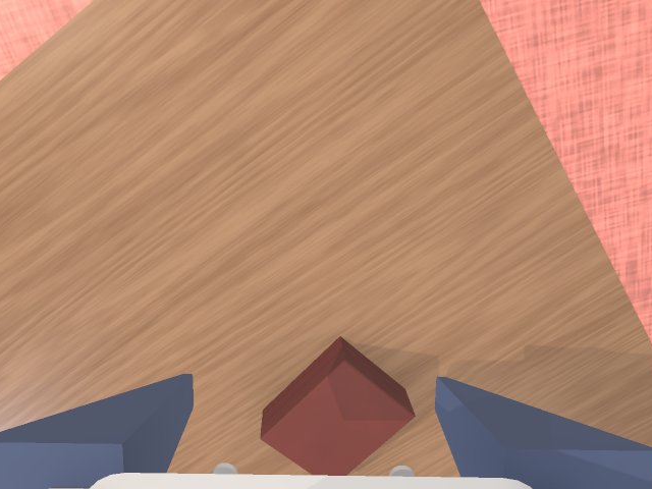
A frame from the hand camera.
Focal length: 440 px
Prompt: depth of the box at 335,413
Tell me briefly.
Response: The distance between the lens and the box at 335,413 is 22.3 centimetres.

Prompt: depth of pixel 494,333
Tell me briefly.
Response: The distance between the lens and pixel 494,333 is 24.2 centimetres.

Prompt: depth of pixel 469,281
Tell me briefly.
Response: The distance between the lens and pixel 469,281 is 23.1 centimetres.

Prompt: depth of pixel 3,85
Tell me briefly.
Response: The distance between the lens and pixel 3,85 is 18.5 centimetres.

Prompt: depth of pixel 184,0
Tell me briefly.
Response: The distance between the lens and pixel 184,0 is 18.0 centimetres.

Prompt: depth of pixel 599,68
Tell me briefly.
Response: The distance between the lens and pixel 599,68 is 20.4 centimetres.

